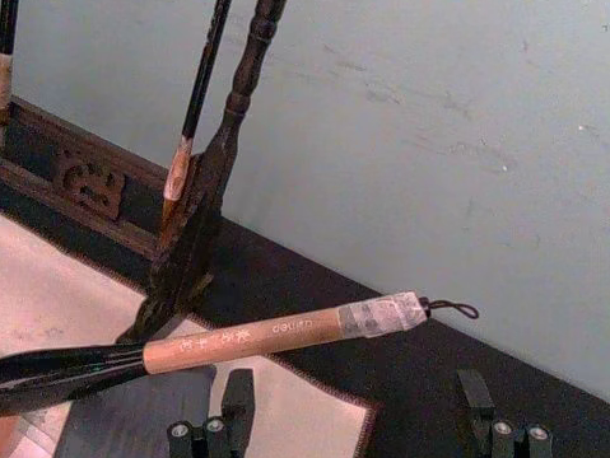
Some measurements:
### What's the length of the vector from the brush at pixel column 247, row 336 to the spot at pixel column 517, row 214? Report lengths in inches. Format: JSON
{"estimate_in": 11.8}

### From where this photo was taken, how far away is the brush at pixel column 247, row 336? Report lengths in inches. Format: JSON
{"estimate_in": 8.0}

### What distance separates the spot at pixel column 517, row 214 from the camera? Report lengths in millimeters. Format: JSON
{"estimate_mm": 415}

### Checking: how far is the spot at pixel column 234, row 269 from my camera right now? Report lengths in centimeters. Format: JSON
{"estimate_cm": 42.9}

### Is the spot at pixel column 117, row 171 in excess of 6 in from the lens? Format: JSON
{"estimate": true}

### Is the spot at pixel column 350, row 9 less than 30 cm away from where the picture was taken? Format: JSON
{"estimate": false}

